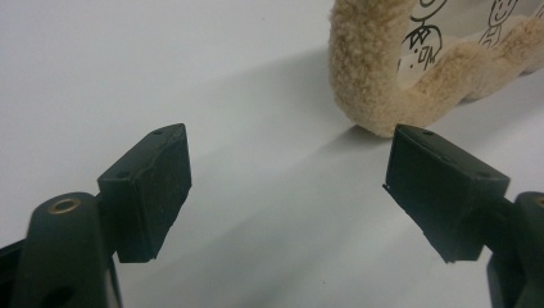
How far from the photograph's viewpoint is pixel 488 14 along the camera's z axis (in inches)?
6.17

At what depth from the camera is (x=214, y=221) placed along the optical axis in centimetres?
12.7

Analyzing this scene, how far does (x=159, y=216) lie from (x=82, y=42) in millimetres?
177

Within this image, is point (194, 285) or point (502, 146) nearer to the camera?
point (194, 285)

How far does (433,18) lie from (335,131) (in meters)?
0.08

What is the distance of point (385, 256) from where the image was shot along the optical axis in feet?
0.42

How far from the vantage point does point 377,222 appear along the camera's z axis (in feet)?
0.45

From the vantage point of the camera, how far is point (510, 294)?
0.207 ft

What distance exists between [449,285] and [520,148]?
4.91 inches

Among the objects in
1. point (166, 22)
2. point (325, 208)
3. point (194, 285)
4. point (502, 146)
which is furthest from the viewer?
point (166, 22)

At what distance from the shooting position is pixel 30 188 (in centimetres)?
12.5

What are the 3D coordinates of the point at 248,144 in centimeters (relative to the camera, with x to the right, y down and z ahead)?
(-1.3, -0.5, 15.7)

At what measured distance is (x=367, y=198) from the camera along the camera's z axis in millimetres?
146

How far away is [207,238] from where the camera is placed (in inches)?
4.79

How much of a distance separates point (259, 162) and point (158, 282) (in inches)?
2.88

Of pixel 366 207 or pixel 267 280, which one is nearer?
pixel 267 280

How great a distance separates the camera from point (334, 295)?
0.11 meters

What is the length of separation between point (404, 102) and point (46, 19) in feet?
0.83

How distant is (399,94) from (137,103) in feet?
0.48

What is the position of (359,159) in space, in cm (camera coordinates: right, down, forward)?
(5.2, 0.4, 16.1)

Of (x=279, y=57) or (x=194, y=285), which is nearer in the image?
(x=194, y=285)

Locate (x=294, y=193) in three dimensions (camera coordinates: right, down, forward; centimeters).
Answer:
(1.2, 2.0, 14.2)

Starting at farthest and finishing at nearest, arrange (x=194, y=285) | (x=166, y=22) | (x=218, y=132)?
(x=166, y=22) > (x=218, y=132) > (x=194, y=285)
